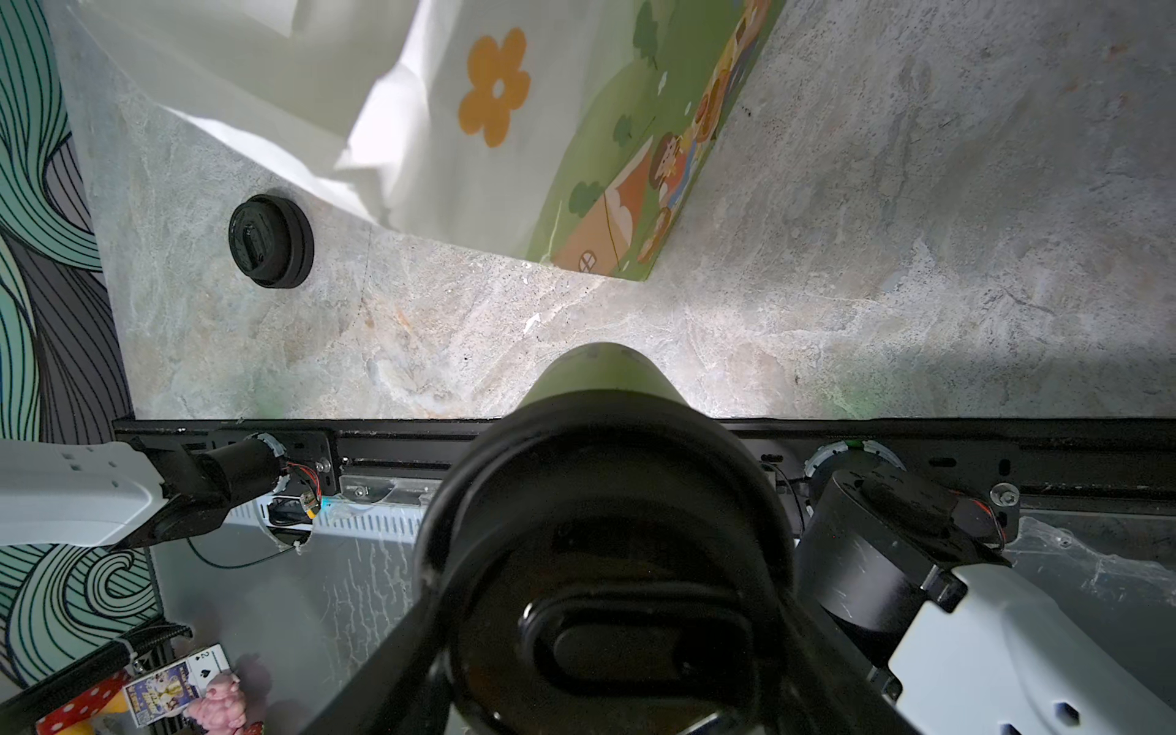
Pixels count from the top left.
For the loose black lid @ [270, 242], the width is 9.1 cm.
